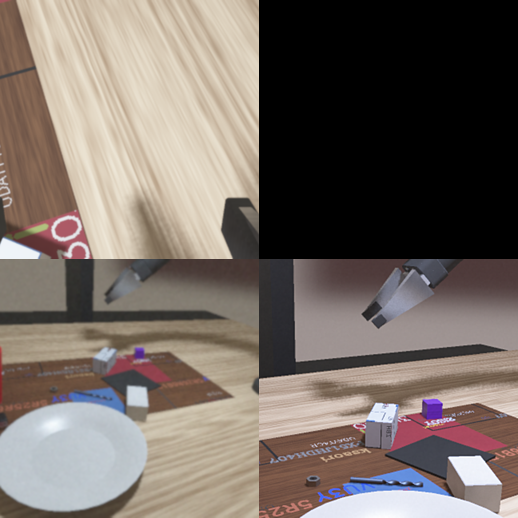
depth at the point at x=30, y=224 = 254 millimeters
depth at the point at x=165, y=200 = 266 millimeters
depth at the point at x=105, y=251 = 250 millimeters
